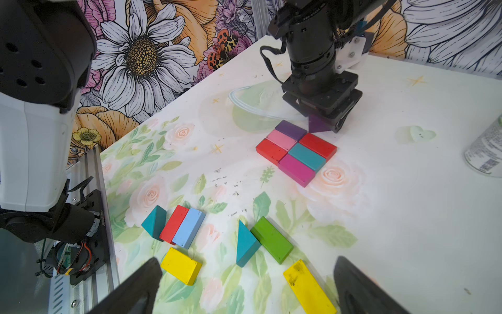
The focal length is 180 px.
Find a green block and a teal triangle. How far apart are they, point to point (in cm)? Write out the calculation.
Green block: pixel (271, 239), depth: about 25.1 cm
Teal triangle: pixel (244, 245), depth: about 24.3 cm
Gap across the image: about 3.8 cm
Depth gap = 25.1 - 24.3 = 0.8 cm
Straight-line distance = sqrt(gap across the image^2 + depth gap^2) = sqrt(3.8^2 + 0.8^2) = 3.9 cm
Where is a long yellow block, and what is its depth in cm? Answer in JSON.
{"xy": [308, 288], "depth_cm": 20.9}
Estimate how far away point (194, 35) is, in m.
0.575
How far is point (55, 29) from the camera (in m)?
0.149
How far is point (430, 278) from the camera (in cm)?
19.6
